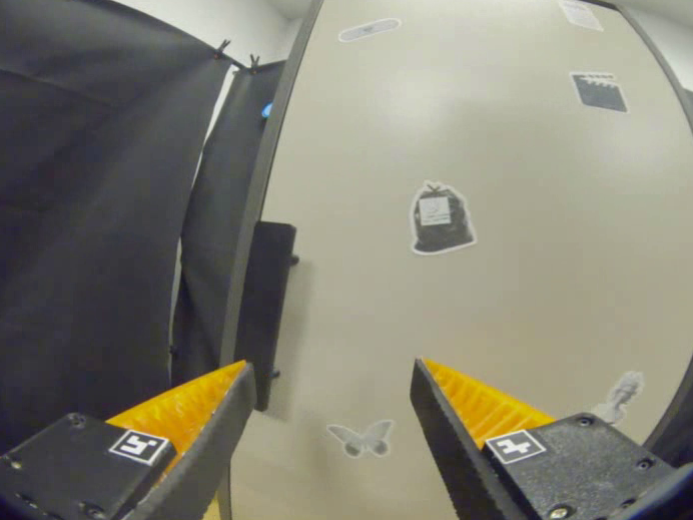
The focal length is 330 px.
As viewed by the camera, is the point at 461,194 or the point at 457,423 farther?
the point at 461,194

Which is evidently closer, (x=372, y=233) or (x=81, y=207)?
(x=372, y=233)

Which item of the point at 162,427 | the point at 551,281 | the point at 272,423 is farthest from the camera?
the point at 272,423

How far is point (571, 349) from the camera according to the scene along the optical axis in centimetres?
15.6

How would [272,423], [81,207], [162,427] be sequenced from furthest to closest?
[81,207]
[272,423]
[162,427]

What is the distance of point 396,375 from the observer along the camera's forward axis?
0.20 metres

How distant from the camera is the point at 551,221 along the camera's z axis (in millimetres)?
170

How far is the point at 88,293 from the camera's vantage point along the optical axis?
651mm

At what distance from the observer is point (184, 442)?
76 millimetres

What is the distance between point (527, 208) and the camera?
177 mm

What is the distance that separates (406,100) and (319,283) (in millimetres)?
168

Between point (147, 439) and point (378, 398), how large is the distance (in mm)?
159

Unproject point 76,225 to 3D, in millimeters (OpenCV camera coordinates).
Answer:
(-708, -89, 616)

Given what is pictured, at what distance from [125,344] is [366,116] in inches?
38.82

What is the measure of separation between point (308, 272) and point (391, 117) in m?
0.14

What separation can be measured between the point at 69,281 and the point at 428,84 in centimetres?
91.2

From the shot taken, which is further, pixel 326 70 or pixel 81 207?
pixel 81 207

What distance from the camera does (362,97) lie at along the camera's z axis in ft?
0.74

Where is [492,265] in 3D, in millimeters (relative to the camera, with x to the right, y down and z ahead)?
(89, 4, 182)

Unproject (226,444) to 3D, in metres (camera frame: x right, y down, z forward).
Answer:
(-0.044, 0.081, 0.097)

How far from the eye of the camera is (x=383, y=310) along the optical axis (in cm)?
20.3

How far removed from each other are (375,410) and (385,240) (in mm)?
131

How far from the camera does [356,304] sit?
0.689 feet
